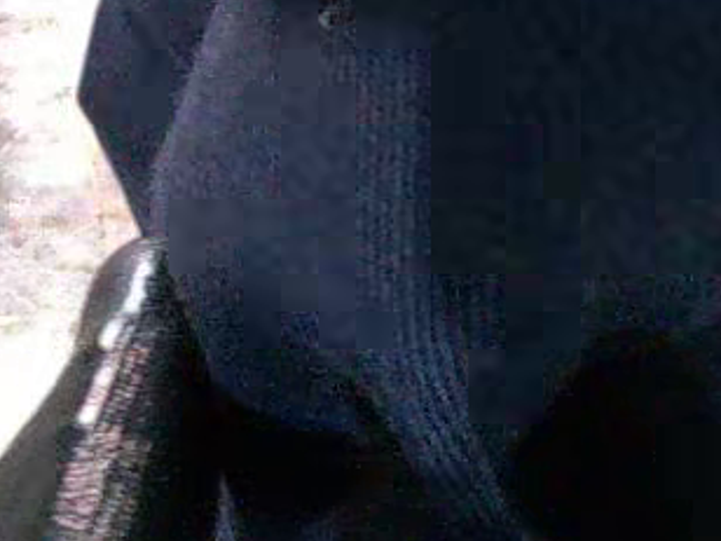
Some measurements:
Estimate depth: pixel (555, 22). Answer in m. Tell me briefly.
About 0.061 m.
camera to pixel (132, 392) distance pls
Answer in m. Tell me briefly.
Somewhere near 0.068 m.
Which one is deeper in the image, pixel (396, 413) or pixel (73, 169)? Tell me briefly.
My answer is pixel (73, 169).
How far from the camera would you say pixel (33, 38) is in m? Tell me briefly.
Approximately 0.902 m.
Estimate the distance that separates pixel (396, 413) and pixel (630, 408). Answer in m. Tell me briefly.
Roughly 0.018 m.
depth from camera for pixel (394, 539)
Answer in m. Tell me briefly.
It's about 0.073 m away.
